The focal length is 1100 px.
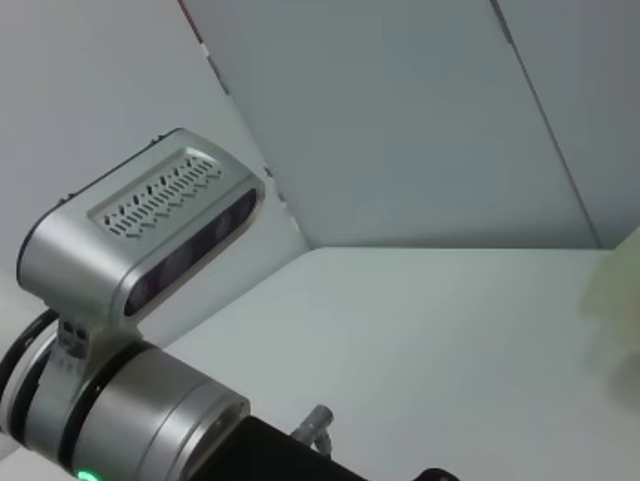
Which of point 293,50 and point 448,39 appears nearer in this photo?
point 448,39

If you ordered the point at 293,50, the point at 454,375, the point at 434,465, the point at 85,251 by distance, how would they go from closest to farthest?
the point at 85,251 → the point at 434,465 → the point at 454,375 → the point at 293,50

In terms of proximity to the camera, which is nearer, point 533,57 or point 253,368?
point 533,57

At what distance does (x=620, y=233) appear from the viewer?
2.726 feet

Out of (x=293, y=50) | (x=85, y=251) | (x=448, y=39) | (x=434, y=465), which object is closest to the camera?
(x=85, y=251)

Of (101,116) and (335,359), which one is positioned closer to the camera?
(335,359)

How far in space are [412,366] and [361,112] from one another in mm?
285

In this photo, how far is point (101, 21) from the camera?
3.481 feet

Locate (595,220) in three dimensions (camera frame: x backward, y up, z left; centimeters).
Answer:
(-84.2, 1.5, -21.2)

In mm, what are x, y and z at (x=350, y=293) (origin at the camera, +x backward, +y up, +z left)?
(-992, -47, -27)

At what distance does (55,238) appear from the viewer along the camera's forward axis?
1.367ft

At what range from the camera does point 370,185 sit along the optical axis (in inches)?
40.94

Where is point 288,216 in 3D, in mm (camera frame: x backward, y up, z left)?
(-1171, 25, 34)

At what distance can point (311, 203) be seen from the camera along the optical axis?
1.135 m

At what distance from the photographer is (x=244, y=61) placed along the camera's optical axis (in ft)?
3.549

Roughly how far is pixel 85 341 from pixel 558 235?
53.0 centimetres

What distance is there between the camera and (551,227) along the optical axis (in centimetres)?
88.5

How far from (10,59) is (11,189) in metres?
0.117

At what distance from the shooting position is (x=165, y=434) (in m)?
0.433

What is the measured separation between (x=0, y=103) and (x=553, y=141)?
49.8 cm

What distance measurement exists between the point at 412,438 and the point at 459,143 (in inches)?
11.90

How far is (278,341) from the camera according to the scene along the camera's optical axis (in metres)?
0.962

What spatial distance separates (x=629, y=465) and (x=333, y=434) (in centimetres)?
24.2
